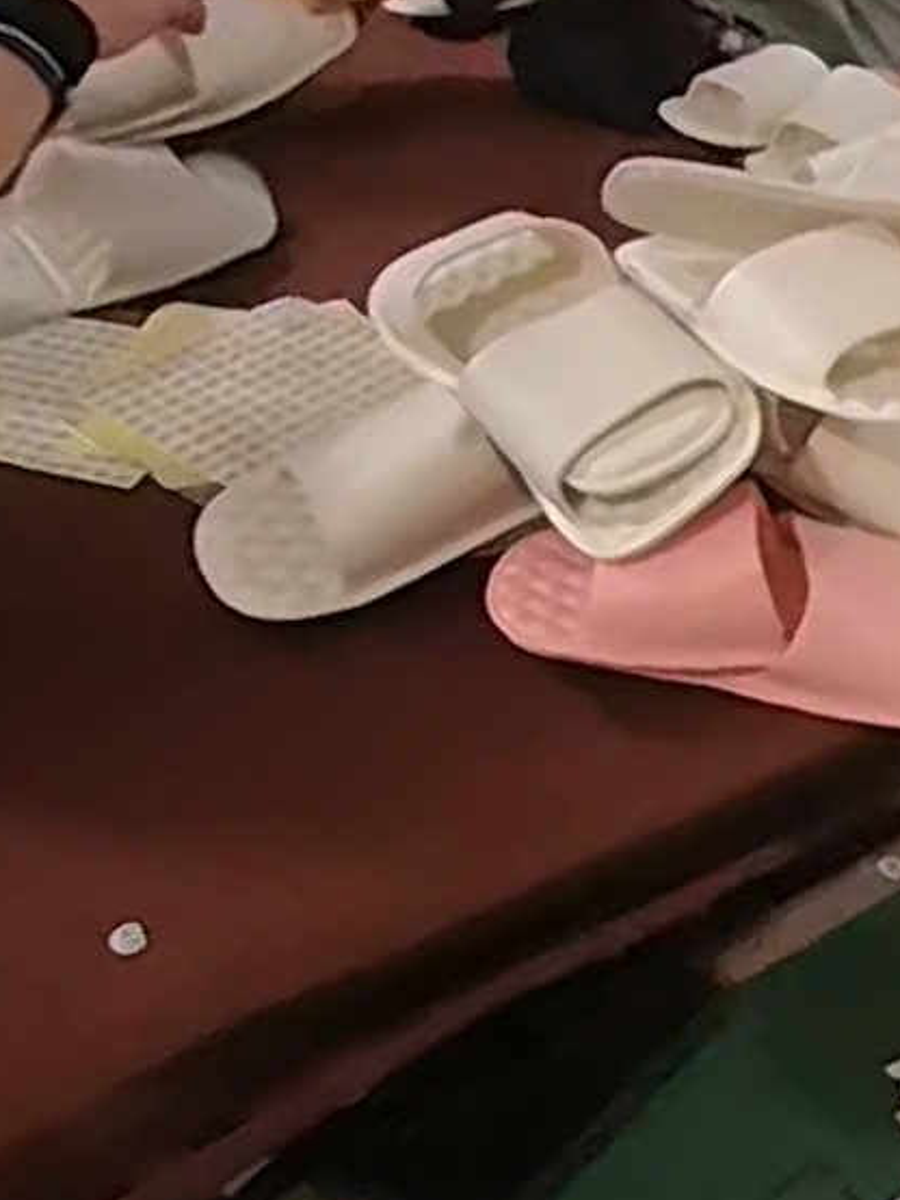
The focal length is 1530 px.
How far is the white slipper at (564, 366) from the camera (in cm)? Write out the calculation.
Edge pixels: (442, 237), (698, 517)
Actual size across the line of sight ≈ 17.4 cm
Size in pixels = √((698 - 442)² + (517 - 237)²) = 379 px
Distance from the camera = focal length · actual size / size in pixels = 1530 · 17.4 / 379 = 70.2 cm
